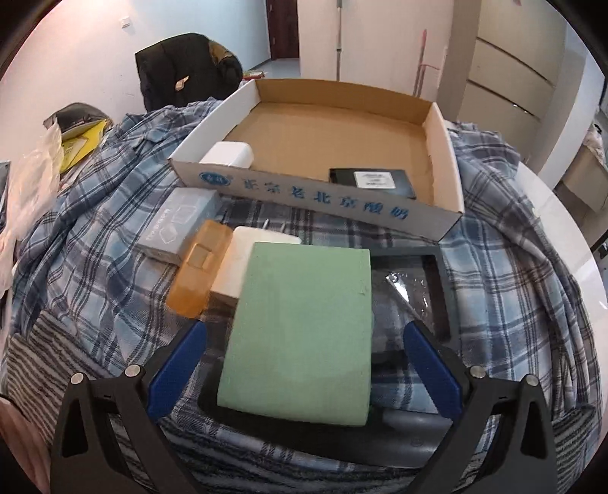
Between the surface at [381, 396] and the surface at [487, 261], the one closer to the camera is the surface at [381, 396].
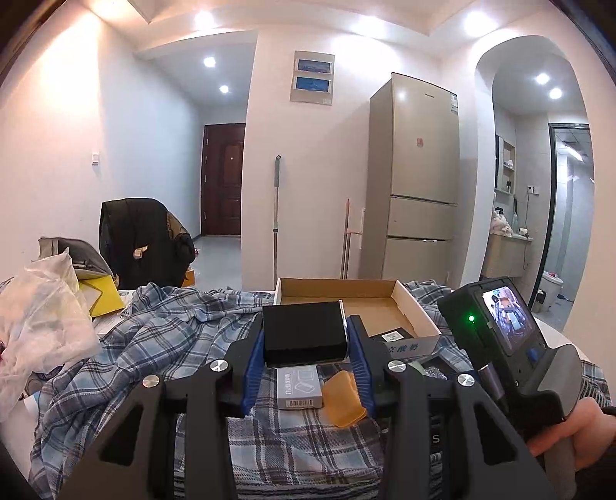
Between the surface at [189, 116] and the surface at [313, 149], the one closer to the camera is the surface at [313, 149].
